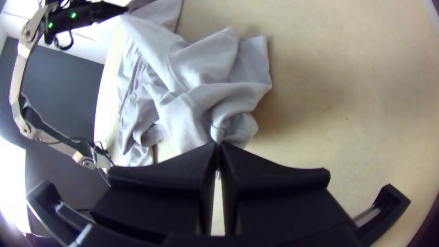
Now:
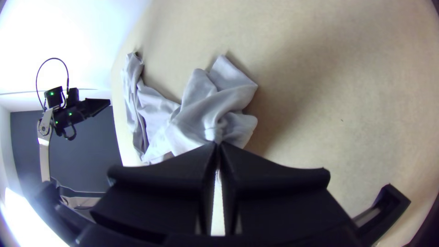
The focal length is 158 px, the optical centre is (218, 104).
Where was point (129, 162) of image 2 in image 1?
[102, 119]
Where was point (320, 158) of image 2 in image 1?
[317, 152]
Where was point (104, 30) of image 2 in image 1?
out of view
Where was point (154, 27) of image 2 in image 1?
out of view
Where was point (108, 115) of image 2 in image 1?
[96, 71]
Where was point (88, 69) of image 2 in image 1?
hidden
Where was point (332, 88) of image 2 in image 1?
[343, 86]
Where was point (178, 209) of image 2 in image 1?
on the gripper
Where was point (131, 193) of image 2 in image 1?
on the gripper
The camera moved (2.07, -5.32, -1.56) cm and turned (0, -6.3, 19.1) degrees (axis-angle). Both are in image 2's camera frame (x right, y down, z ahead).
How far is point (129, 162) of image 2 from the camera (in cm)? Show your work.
Same point in image 1: (102, 119)
Lens distortion: too large to triangulate
Estimated depth ≈ 61.2 cm
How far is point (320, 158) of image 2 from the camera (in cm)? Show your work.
Same point in image 1: (317, 152)
Lens distortion: too large to triangulate
Estimated depth ≈ 15.4 cm
